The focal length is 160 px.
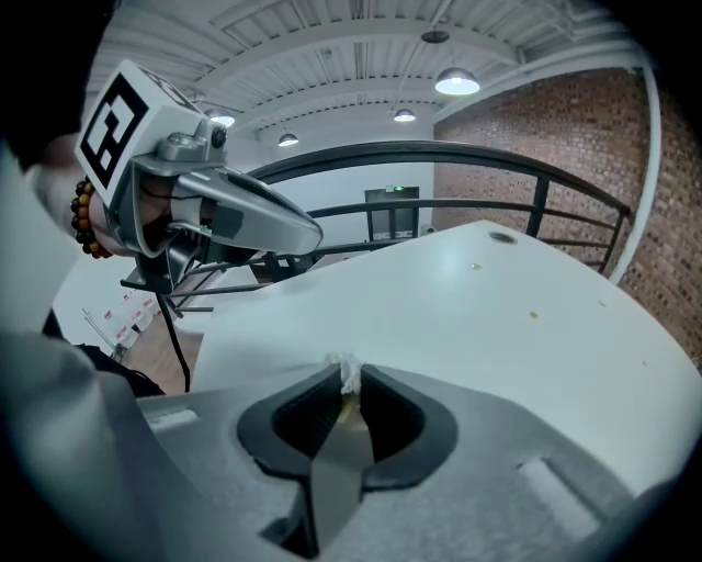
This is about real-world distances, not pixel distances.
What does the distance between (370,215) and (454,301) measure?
6253 millimetres

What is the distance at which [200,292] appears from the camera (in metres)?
1.008

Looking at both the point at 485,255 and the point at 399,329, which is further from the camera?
the point at 485,255

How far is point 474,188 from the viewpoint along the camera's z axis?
289.1 cm

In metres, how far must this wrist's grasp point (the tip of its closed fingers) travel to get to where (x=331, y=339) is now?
0.035

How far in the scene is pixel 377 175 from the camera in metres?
4.843

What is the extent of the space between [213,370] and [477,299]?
0.927ft

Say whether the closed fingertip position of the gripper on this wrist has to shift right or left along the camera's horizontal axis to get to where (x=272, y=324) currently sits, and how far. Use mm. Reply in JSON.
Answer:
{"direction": "left", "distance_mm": 74}

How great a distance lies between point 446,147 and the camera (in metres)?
0.448

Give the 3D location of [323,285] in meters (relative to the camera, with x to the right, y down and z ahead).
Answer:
(-0.037, 0.001, 0.209)

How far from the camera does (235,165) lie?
3634 millimetres

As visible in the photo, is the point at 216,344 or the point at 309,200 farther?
the point at 309,200

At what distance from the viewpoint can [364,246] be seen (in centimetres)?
74.8

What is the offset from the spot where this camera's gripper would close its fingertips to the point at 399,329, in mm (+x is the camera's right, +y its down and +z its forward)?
(49, -14, 34)

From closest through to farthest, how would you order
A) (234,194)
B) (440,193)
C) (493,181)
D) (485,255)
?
(234,194), (485,255), (493,181), (440,193)

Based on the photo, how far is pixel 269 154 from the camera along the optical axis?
4.194m

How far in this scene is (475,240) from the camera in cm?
25.7

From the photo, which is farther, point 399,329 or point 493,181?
point 493,181

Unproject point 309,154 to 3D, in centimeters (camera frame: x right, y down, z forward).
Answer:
(-15.3, -47.6, 50.4)

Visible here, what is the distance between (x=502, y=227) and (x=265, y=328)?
49.3 cm

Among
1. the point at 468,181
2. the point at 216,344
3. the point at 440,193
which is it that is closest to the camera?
the point at 216,344

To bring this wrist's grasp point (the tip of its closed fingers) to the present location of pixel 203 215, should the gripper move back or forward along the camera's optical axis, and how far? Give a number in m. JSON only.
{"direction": "back", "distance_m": 0.026}

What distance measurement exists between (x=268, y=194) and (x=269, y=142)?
20.925ft

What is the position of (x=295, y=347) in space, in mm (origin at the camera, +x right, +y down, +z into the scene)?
(-50, 55, 137)

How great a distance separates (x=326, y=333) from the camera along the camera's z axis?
0.144 metres

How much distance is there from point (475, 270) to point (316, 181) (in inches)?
230.62

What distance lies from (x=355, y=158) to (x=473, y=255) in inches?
20.95
